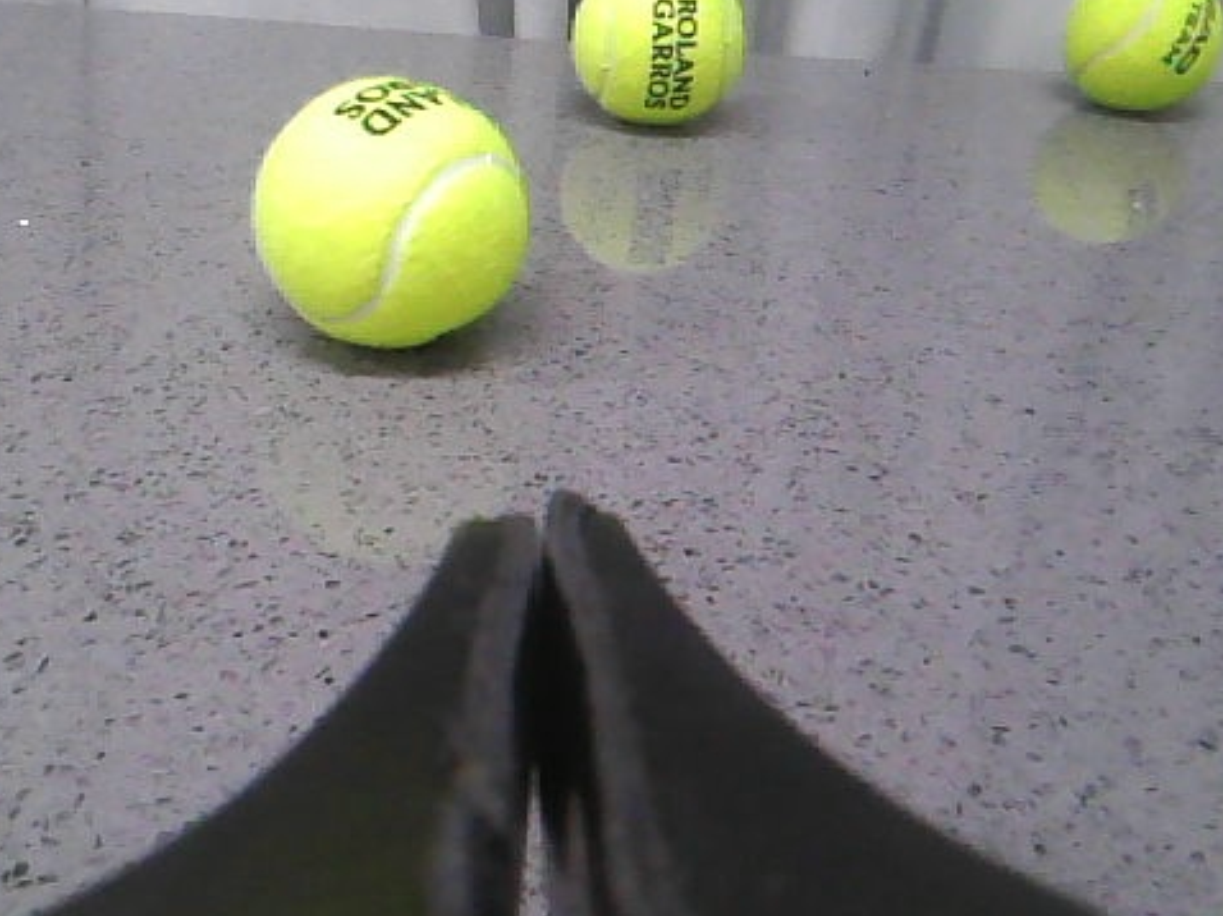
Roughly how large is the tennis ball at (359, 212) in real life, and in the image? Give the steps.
True size: about 6.6 cm
Opposite edges: (254, 212), (528, 212)
Apparent size = 528 - 254 = 274 px
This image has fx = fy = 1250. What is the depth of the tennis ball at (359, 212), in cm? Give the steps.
Distance = focal length * true size / apparent size = 1250 * 6.6 / 274 = 30.1 cm
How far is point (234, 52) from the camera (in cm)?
58.1
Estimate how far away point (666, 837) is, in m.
0.067
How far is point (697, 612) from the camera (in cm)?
23.7
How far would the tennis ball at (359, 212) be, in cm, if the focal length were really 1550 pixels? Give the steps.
Distance = focal length * true size / apparent size = 1550 * 6.6 / 274 = 37.3 cm
